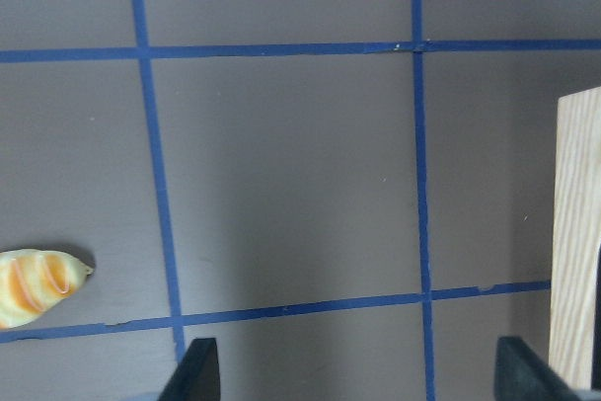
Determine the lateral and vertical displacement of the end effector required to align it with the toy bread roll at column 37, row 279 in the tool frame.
24.9 centimeters left, 4.1 centimeters down
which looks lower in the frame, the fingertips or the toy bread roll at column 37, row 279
the fingertips
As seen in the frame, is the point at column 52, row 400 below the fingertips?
yes
